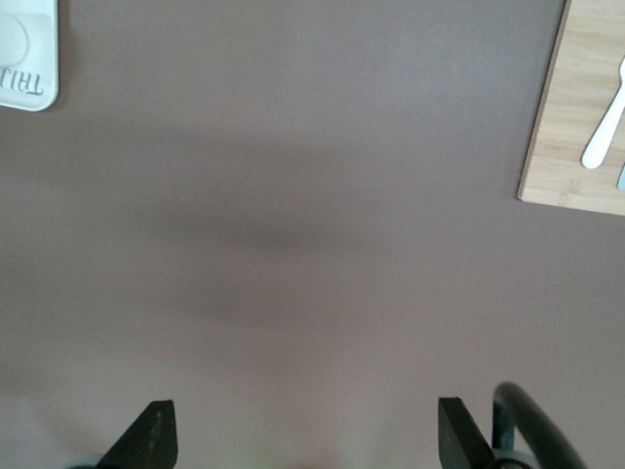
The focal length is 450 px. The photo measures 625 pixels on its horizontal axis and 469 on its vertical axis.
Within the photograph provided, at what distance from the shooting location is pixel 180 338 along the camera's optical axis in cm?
63.3

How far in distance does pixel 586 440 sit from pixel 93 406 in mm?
727

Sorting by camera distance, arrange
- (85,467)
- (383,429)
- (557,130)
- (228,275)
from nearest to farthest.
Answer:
1. (85,467)
2. (557,130)
3. (228,275)
4. (383,429)

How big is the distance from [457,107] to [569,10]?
0.478 ft

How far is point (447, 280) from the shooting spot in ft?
1.853

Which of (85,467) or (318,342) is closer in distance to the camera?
(85,467)

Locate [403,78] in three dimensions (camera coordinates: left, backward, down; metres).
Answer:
(-0.103, -0.503, -0.176)

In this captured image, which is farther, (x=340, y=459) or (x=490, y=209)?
(x=340, y=459)

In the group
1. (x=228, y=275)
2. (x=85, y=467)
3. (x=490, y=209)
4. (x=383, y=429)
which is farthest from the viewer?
(x=383, y=429)

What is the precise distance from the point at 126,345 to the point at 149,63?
383mm

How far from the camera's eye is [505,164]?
1.693ft

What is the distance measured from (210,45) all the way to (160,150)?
0.139m

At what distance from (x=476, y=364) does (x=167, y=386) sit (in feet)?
1.455

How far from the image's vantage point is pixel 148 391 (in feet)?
2.182

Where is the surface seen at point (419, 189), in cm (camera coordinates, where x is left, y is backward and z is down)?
(-13.0, -53.6, -5.4)

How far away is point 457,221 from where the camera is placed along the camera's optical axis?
54.2 cm

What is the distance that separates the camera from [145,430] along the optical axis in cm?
12.9

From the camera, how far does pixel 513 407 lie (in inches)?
4.33

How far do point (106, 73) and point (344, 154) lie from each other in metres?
0.297

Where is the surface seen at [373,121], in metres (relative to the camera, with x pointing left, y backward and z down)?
(-0.071, -0.520, -0.132)

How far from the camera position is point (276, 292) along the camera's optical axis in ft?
1.955

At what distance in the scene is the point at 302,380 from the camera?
24.84 inches
